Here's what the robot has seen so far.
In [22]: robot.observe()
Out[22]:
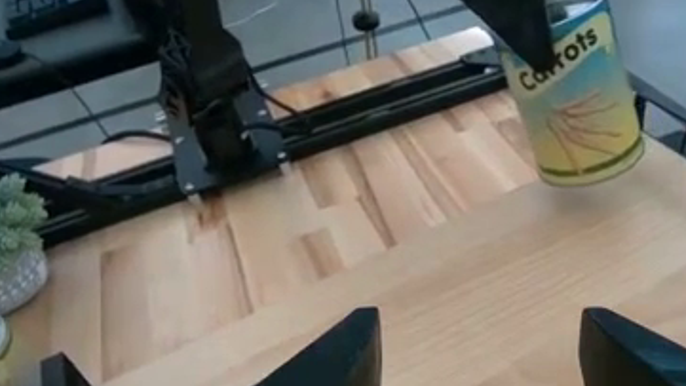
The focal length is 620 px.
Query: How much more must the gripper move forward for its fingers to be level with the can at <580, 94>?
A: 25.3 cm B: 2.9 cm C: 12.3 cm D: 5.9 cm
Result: A: 25.3 cm
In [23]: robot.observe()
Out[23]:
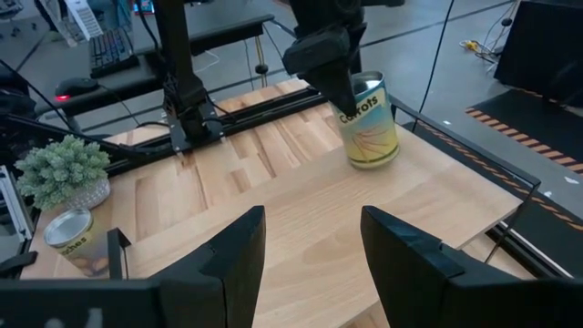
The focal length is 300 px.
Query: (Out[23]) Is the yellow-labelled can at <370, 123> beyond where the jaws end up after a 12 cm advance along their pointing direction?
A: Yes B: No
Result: A: Yes
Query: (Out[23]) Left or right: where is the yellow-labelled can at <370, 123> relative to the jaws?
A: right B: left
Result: A: right
